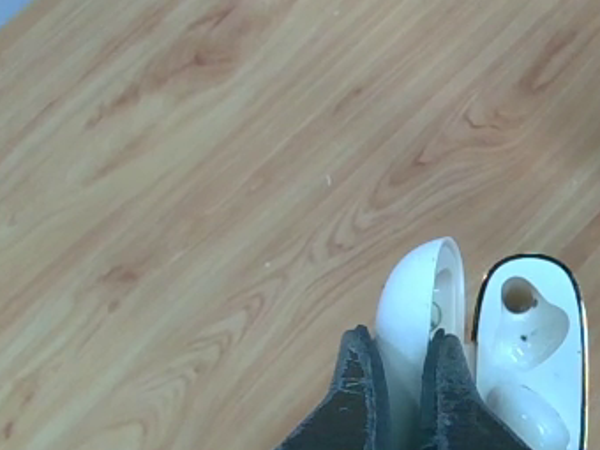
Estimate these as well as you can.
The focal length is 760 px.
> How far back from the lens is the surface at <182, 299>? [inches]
19.1 inches
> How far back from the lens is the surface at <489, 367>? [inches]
5.7 inches
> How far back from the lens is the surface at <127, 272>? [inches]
19.9 inches
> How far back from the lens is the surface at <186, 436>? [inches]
17.8 inches
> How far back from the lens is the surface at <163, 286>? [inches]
19.4 inches
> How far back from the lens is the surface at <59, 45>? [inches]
23.6 inches
